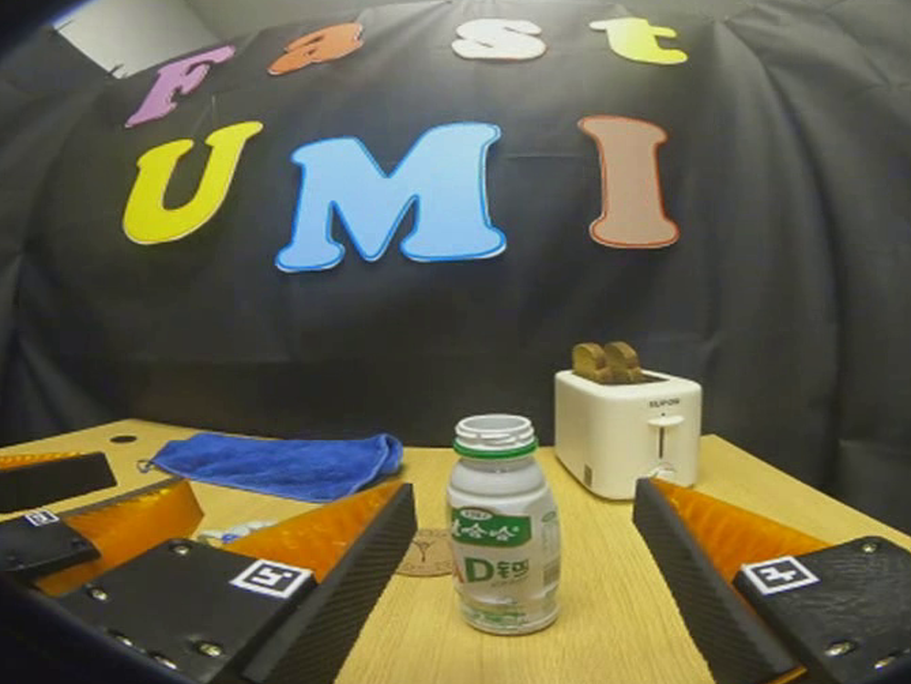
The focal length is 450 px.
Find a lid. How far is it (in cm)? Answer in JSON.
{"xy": [492, 438], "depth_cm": 18.9}
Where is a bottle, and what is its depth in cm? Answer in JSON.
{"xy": [504, 529], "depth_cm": 19.6}
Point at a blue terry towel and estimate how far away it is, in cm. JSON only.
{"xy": [316, 472], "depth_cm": 51.4}
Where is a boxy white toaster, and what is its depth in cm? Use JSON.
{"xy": [625, 424], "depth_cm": 42.6}
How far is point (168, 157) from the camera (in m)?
0.656
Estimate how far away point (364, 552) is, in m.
0.097
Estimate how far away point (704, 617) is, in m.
0.076
